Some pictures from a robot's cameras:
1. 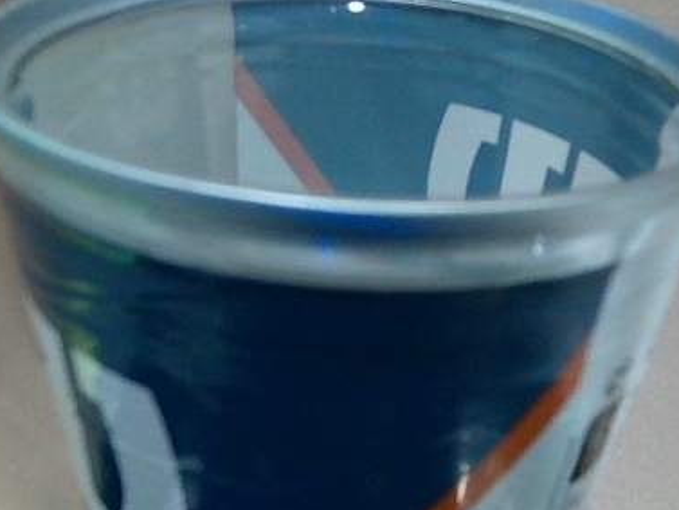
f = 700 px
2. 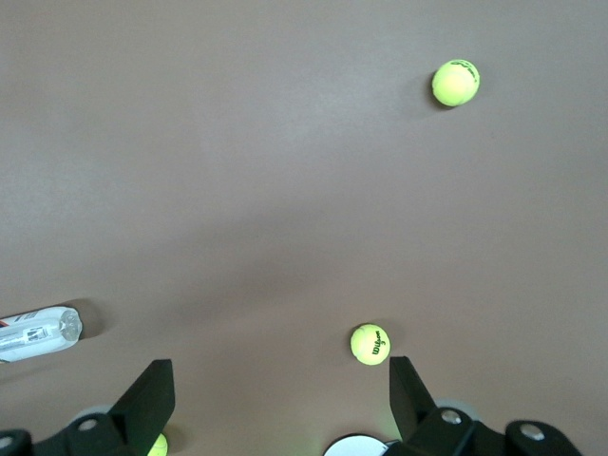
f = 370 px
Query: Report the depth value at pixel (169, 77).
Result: 58.0 cm
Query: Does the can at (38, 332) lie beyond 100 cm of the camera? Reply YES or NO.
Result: NO
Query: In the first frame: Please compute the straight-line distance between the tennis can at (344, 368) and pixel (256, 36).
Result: 8.7 cm
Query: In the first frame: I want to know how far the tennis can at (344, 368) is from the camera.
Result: 8.9 cm
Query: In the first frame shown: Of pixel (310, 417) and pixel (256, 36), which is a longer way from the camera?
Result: pixel (256, 36)
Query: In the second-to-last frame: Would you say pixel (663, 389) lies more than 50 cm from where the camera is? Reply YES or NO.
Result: NO
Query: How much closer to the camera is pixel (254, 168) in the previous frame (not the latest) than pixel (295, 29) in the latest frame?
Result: 41.3 cm
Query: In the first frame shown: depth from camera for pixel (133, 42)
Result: 14.2 cm
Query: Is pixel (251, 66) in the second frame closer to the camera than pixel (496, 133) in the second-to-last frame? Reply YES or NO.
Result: NO
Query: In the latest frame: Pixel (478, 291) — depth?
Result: 67.1 cm
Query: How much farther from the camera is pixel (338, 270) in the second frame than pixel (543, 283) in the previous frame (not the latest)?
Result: 53.1 cm
